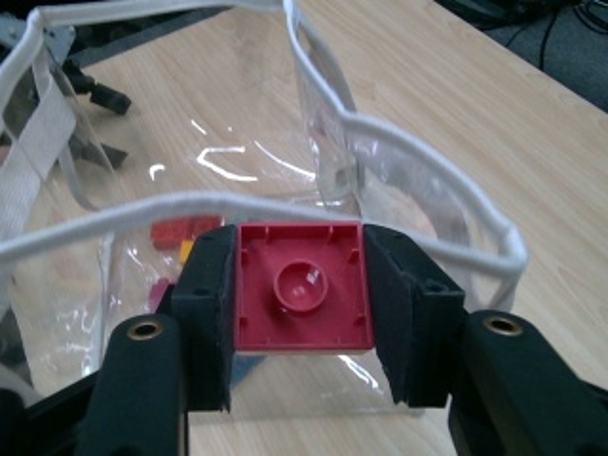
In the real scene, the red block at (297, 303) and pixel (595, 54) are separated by seventy-three inches, point to point.
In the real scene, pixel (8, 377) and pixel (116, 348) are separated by seven inches, point to point.
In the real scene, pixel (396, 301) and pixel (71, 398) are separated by two inches, point to point.
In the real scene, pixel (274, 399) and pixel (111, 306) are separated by six inches, point to point.
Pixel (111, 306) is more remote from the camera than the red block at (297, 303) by ten inches.
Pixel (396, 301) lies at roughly three inches from the camera.
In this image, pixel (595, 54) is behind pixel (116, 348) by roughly fifty-seven inches.
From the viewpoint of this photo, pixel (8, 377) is seven inches away.
